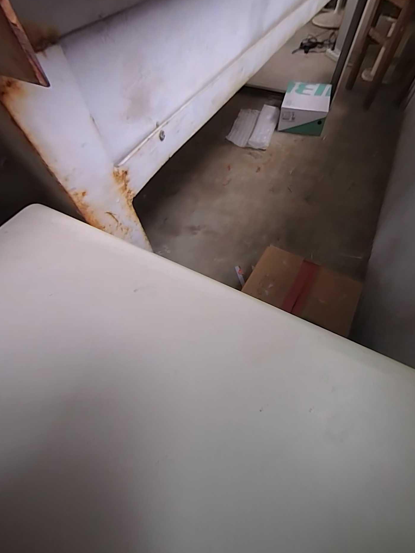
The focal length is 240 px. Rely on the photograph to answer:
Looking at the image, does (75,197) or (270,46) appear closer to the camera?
(75,197)

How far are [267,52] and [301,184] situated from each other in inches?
30.39

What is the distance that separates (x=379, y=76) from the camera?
1.295m

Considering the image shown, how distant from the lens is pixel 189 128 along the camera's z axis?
276 mm

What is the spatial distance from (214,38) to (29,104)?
8.91 inches

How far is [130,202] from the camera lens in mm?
240

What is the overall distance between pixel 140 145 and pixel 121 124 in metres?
0.024

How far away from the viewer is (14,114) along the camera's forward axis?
0.441 feet

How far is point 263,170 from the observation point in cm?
114.9

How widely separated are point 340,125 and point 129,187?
161.2cm

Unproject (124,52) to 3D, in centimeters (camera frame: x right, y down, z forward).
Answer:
(-6.1, -17.2, 17.9)

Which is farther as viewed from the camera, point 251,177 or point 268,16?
point 251,177

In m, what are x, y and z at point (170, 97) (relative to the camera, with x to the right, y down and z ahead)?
(-0.035, -0.181, 0.234)

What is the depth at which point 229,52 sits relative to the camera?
0.934 feet

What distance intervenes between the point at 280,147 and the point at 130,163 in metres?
1.277

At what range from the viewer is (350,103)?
144.9cm

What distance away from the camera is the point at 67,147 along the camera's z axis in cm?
16.6

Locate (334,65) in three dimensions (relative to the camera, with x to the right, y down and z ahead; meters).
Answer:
(0.994, -1.678, 1.784)

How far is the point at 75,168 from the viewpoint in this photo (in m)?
0.176

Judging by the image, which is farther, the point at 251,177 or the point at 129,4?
the point at 251,177

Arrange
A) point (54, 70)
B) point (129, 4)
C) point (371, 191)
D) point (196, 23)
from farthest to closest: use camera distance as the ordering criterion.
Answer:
point (371, 191)
point (196, 23)
point (129, 4)
point (54, 70)

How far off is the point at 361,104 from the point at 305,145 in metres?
0.584

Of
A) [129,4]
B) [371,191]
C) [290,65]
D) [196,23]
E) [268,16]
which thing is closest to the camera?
[129,4]
